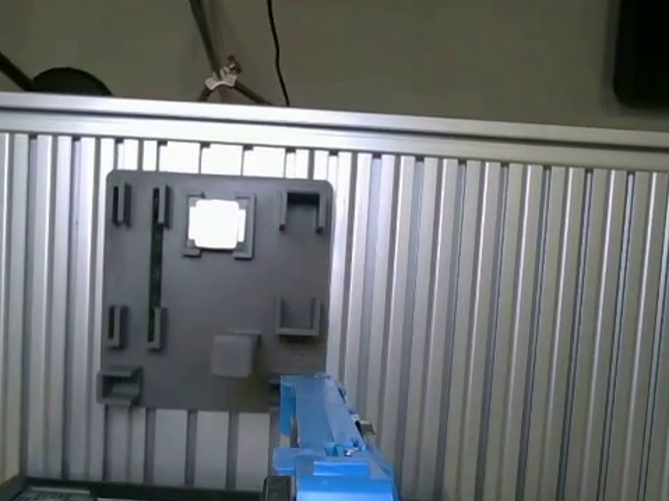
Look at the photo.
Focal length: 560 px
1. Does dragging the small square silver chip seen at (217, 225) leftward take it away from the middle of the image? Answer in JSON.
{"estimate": "yes"}
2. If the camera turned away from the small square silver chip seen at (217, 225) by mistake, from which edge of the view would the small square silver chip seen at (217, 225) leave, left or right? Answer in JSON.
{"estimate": "left"}
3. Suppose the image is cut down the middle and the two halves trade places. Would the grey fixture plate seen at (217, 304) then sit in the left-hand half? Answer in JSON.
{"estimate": "no"}
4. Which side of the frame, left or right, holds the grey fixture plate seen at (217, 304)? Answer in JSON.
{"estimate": "left"}
